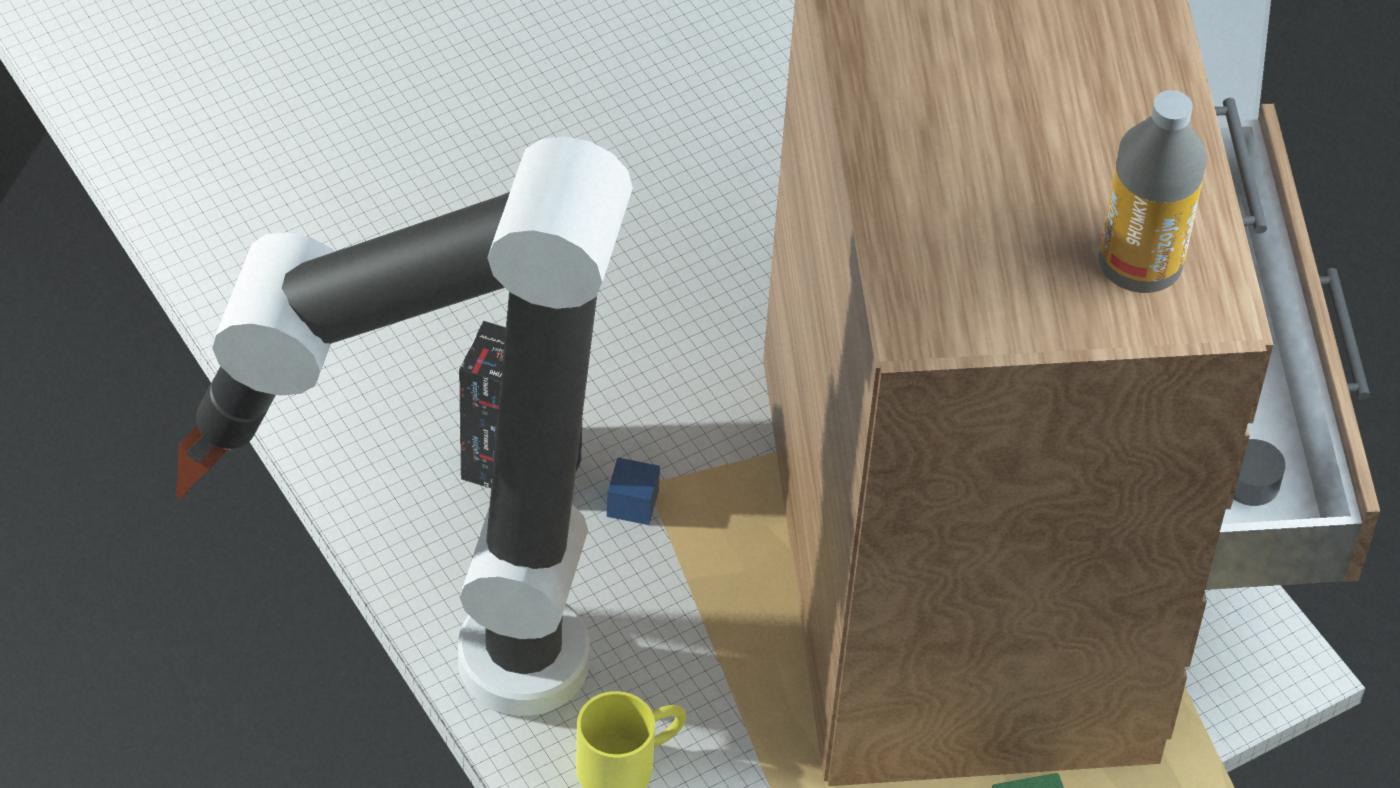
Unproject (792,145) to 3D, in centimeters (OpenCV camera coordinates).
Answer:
(8.4, -22.6, 344.8)

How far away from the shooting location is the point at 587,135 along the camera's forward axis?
3957 millimetres

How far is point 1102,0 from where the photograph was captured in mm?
3251

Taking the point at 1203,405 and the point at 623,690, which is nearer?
the point at 1203,405

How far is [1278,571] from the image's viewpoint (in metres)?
3.313

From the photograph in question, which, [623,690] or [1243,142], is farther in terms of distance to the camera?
[623,690]

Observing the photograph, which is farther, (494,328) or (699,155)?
(699,155)

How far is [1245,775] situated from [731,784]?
127.0 cm

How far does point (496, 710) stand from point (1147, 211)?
0.878 m

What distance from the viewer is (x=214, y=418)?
3306mm

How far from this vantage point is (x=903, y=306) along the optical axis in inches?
119.54

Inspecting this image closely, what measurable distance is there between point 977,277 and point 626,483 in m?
0.670

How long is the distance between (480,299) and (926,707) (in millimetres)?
707

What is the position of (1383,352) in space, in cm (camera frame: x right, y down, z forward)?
(89.9, -5.5, 498.8)

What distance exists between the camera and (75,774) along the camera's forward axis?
451.4cm

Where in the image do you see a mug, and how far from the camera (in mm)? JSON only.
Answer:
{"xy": [620, 740], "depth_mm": 3501}

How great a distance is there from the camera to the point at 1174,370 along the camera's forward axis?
3031mm

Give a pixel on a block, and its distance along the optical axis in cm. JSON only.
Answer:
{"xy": [633, 491], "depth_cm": 362.7}

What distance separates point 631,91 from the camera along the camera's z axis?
399.7 centimetres
